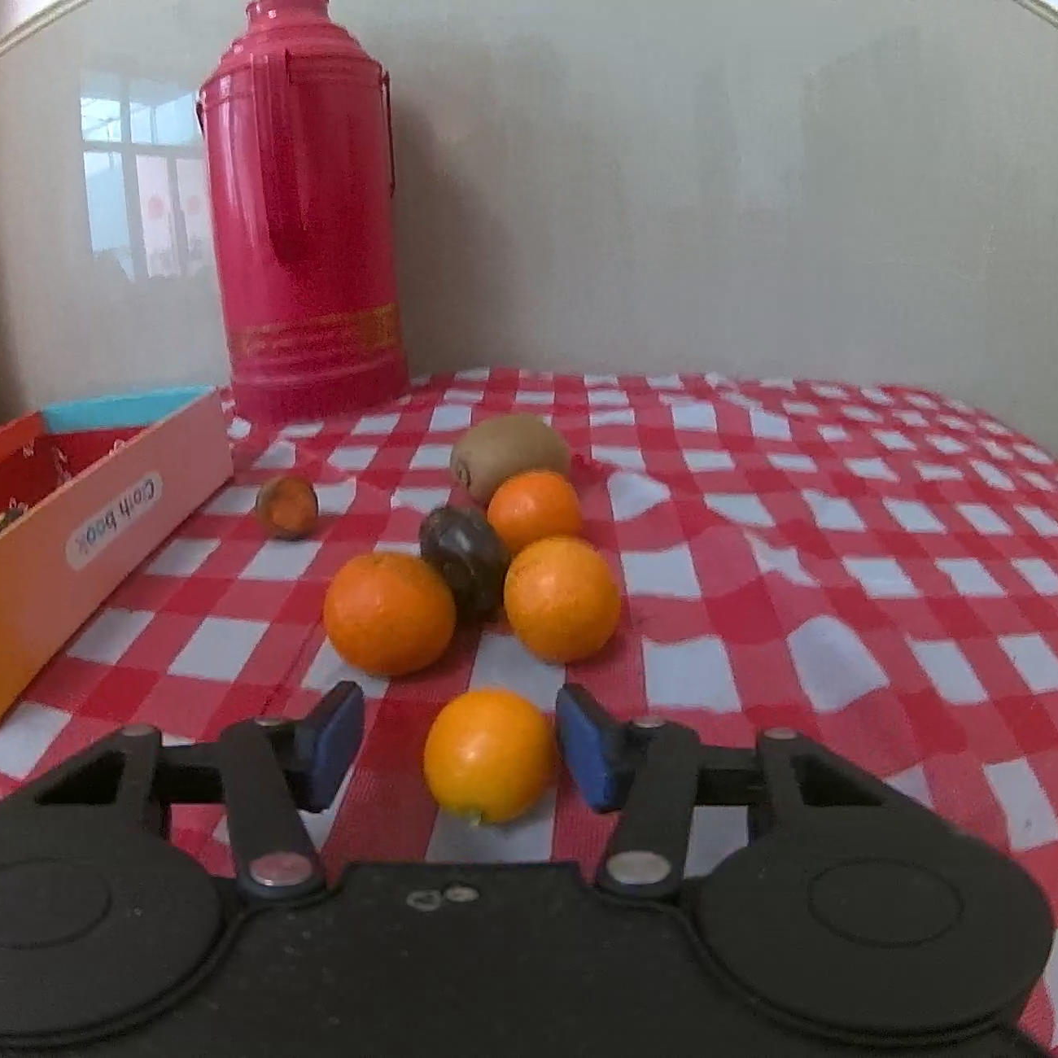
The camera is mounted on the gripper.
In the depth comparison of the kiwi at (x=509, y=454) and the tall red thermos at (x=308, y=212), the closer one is the kiwi.
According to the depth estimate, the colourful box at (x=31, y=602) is 19 centimeters from the camera.
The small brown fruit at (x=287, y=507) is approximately 3 centimeters in width.
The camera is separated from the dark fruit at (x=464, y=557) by 20 centimeters.
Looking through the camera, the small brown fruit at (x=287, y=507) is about 27 centimeters away.
